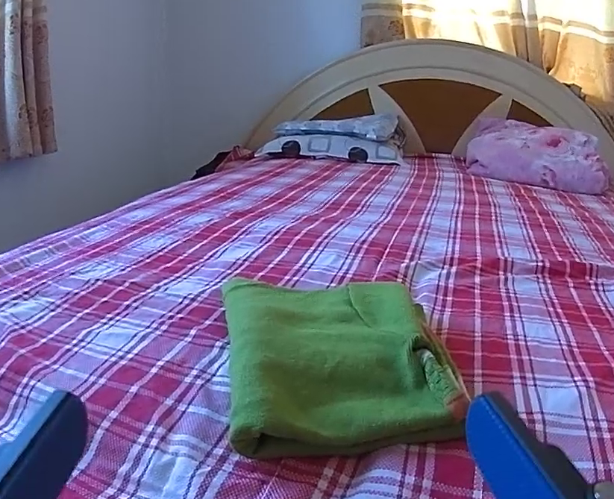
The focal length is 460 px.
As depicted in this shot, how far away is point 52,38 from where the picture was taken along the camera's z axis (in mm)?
1517

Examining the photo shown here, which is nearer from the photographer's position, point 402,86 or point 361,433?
point 361,433

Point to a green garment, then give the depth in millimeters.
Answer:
(335, 364), 388 millimeters

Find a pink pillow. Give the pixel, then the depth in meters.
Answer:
(537, 154), 1.508 meters

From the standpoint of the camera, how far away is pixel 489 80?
182.5 cm

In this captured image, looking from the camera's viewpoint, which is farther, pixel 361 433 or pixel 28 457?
pixel 361 433

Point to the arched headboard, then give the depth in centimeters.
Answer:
[436,69], 189.1 centimeters

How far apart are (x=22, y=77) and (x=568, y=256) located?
1.756 metres

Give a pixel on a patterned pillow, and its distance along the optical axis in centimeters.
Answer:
(335,144), 181.3 centimeters

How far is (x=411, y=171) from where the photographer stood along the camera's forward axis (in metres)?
1.617

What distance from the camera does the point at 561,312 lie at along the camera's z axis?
56.3 centimetres

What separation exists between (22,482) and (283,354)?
32.7 cm

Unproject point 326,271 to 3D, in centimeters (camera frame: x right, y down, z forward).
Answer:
(3.0, 3.3, 69.6)

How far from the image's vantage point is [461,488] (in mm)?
293

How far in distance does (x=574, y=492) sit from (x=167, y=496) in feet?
1.010

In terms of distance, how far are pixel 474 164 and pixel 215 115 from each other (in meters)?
1.380

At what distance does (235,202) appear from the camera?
3.730 feet

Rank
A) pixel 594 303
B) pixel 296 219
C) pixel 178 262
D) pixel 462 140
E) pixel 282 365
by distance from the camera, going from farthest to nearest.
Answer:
pixel 462 140
pixel 296 219
pixel 178 262
pixel 594 303
pixel 282 365

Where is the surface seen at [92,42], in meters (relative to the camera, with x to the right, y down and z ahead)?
(-0.941, -0.939, 1.737)

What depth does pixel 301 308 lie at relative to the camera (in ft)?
1.639

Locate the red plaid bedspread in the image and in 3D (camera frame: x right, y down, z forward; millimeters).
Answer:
[547, 247], at (491, -8, 839)

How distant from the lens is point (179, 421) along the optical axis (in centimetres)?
36.4
